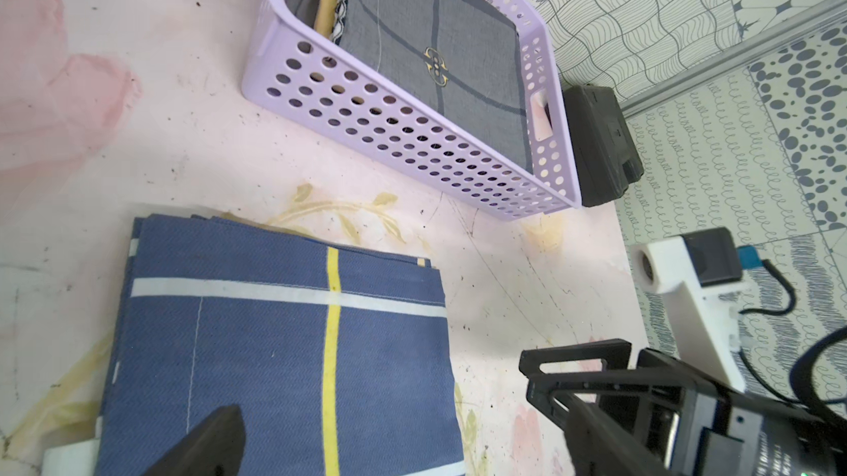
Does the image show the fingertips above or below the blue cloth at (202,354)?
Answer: below
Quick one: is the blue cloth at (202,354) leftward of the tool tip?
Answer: yes
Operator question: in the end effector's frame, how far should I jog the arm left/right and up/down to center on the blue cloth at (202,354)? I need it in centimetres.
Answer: left: 10.2 centimetres, then down: 4.1 centimetres
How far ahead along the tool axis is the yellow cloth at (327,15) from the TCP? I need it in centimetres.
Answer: 22.6 centimetres
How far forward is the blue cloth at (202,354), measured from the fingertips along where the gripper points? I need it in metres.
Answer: 0.065 metres
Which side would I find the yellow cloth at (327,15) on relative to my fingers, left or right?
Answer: left
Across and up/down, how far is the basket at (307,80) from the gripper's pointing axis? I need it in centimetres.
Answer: left: 6.0 centimetres, then up: 7.1 centimetres
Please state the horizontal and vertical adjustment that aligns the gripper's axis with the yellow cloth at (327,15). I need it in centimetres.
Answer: left: 5.7 centimetres, then up: 10.7 centimetres
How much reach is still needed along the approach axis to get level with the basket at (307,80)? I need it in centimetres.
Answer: 16.3 centimetres
